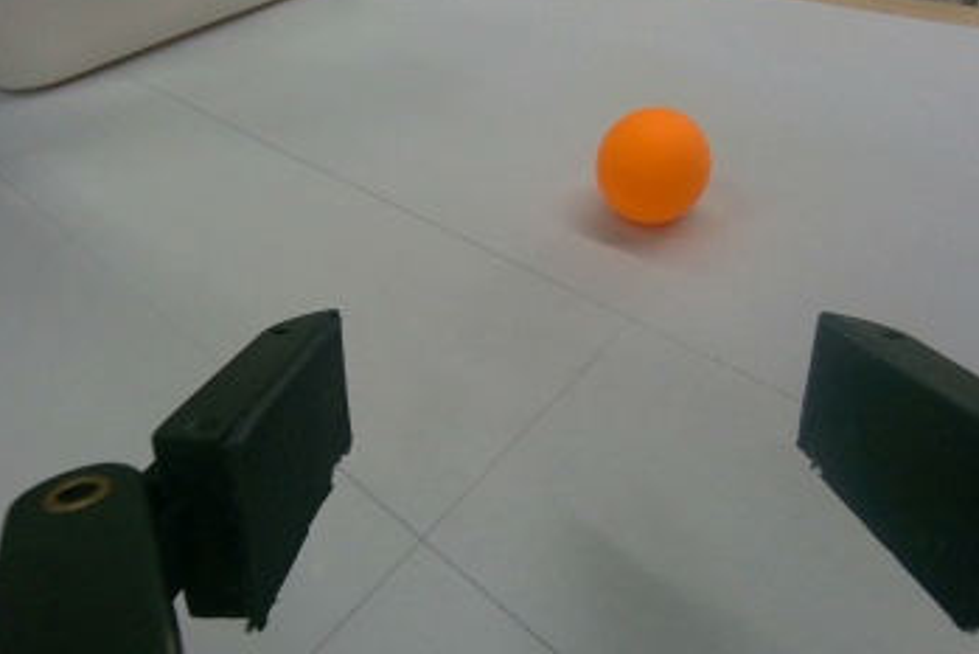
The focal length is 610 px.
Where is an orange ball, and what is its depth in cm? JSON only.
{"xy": [652, 152], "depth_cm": 20.3}
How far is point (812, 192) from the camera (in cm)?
23.7
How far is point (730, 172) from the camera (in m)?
0.250
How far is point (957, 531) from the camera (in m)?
0.069
